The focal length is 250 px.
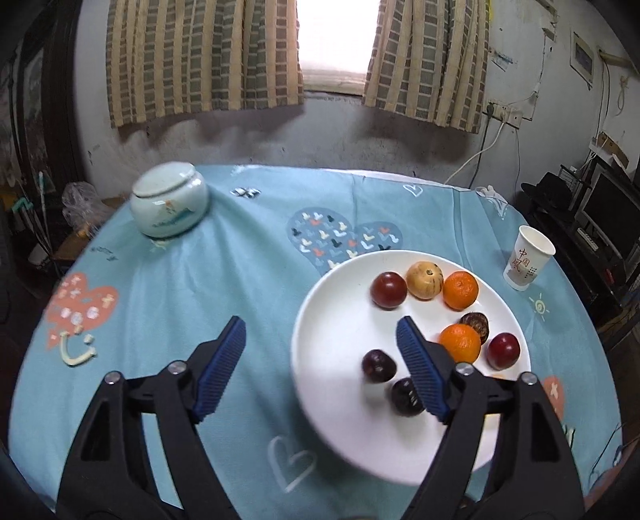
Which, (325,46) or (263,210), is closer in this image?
(263,210)

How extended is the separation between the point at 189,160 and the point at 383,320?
1046mm

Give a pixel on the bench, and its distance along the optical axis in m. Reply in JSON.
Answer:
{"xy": [180, 280], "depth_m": 0.270}

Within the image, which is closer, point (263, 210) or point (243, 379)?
point (243, 379)

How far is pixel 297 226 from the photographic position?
1.179 ft

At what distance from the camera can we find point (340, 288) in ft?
0.836

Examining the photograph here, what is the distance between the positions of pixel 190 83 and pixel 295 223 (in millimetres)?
720

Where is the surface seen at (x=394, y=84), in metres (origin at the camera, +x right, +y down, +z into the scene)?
(0.248, -0.565, 0.653)

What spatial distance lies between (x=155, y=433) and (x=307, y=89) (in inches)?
38.74

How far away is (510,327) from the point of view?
214mm

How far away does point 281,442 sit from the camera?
0.155m

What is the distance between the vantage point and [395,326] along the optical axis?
244 mm

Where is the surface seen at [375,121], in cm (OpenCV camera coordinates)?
(21.5, -50.8, 83.3)

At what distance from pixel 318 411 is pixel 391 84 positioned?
34.70 inches

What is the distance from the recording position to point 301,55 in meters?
0.674

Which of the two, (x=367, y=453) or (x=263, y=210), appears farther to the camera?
(x=263, y=210)

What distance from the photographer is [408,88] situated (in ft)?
2.094

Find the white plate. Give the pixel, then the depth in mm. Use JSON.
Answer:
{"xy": [331, 320], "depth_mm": 237}

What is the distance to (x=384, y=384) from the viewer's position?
195 millimetres

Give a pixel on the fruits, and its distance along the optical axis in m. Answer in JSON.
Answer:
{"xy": [459, 290], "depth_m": 0.244}
